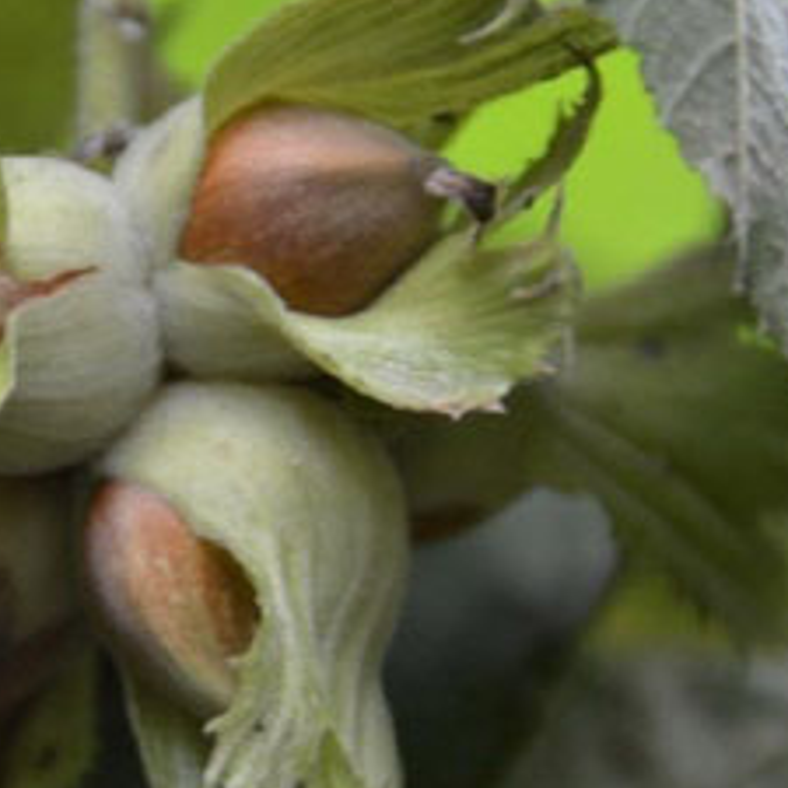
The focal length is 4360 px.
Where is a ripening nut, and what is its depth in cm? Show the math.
Position in the image: (320, 204)
Opposite edges: (190, 201), (485, 204)
Apparent size = √((485 − 190)² + (204 − 201)²) = 295 px
Actual size ≈ 1.8 cm
Depth = focal length × actual size / apparent size = 4360 × 1.8 / 295 = 26.6 cm
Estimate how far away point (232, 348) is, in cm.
26.7
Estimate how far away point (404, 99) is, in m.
0.271
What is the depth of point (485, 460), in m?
0.281
